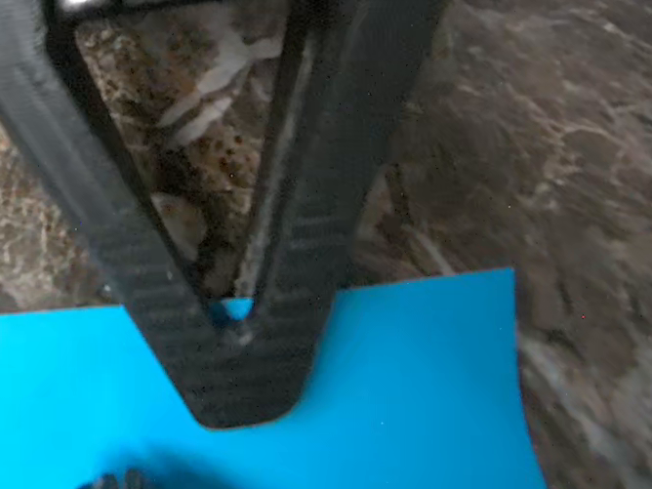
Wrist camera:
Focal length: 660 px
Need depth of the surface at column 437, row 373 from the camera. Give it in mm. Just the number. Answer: 119
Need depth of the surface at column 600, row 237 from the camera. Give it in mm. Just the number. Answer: 144
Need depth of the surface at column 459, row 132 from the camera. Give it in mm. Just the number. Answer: 147
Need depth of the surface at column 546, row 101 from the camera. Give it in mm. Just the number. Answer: 155
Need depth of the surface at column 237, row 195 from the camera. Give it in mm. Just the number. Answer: 130
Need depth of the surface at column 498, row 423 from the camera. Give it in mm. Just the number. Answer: 121
